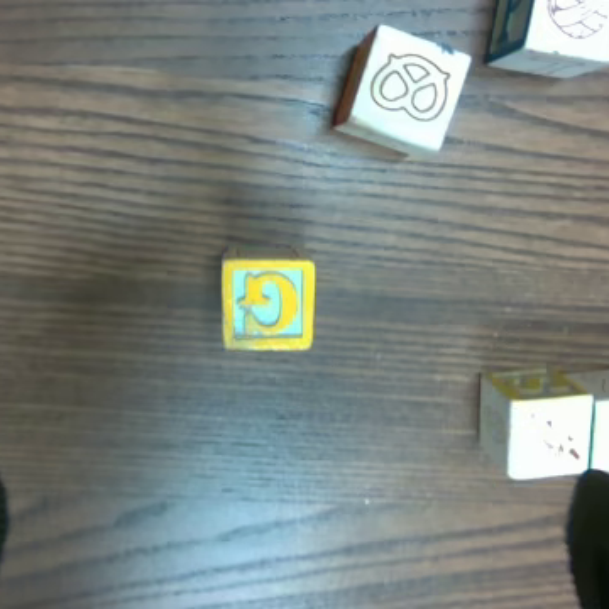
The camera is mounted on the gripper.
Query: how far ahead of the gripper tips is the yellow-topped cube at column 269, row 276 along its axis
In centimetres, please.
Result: 8.8 cm
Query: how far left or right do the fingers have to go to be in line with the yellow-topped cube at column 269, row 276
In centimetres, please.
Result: 0.2 cm left
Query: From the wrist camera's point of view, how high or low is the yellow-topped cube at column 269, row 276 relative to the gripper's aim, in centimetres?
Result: 0.4 cm up
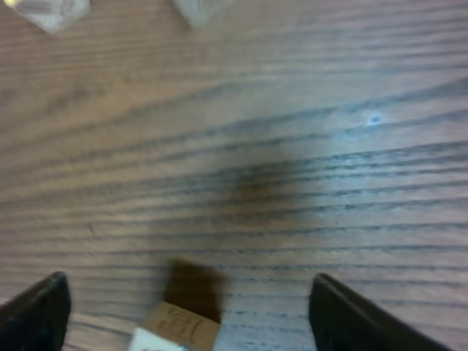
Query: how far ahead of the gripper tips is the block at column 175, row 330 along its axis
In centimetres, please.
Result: 1.8 cm
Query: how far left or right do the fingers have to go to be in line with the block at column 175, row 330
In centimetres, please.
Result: 0.5 cm left
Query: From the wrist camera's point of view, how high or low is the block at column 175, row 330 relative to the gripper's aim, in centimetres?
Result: 3.9 cm down
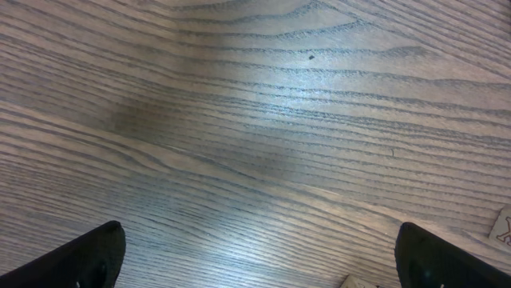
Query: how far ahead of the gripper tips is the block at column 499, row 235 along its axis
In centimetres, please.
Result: 9.3 cm
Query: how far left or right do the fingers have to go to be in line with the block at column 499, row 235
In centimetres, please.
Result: 20.7 cm right
